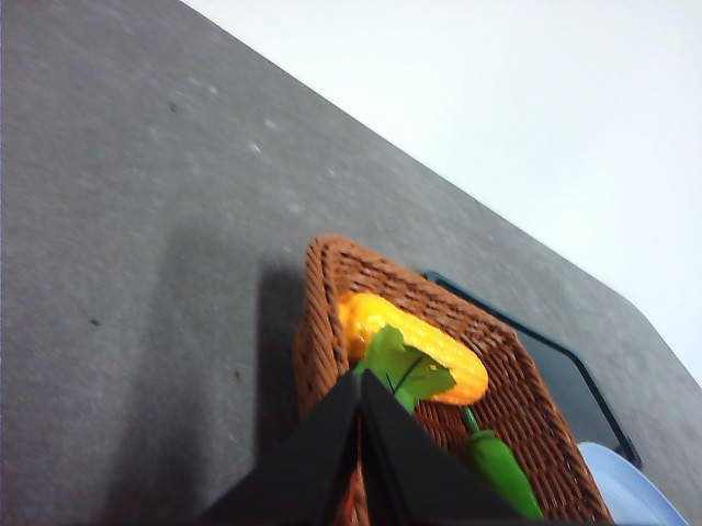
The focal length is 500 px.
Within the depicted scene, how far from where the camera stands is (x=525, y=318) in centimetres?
63.1

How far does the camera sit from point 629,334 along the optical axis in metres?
0.94

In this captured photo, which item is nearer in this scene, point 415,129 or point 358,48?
point 358,48

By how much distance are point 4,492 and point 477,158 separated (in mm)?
801

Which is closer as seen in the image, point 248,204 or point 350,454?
point 350,454

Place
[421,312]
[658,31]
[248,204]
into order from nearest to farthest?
[421,312] < [248,204] < [658,31]

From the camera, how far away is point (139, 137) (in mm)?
366

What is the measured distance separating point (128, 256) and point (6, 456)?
0.13 metres

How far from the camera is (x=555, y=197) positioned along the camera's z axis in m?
0.94

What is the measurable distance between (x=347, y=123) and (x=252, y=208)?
1.235 ft

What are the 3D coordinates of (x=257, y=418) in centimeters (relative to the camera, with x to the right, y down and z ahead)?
(-5.6, 8.1, 25.8)

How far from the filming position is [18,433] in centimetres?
18.2

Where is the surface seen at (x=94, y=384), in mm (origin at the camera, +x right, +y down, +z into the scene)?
(-116, 52, 215)

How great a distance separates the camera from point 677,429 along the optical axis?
72.4cm

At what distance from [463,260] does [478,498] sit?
57.4 cm

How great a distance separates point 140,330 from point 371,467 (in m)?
0.19

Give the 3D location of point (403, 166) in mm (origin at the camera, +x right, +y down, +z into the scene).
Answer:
(58, -148, 763)

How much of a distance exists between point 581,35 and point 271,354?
0.70 meters

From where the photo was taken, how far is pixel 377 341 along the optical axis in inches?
10.06

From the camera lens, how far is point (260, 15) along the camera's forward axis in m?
0.66

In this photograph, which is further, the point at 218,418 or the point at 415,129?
the point at 415,129

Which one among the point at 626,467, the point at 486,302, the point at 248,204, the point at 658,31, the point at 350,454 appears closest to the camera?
the point at 350,454

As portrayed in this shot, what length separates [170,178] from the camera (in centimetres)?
35.5
